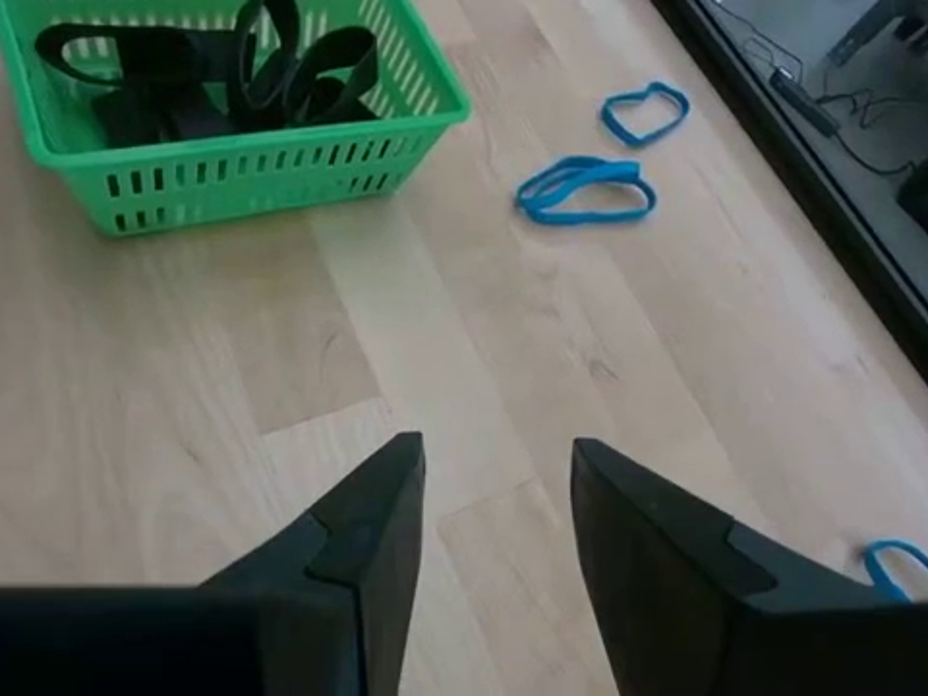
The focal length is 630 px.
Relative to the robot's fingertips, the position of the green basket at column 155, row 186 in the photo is higher.
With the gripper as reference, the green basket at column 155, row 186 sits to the left.
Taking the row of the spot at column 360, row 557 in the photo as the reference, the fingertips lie above it.
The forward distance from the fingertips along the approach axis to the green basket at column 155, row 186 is 121 mm.
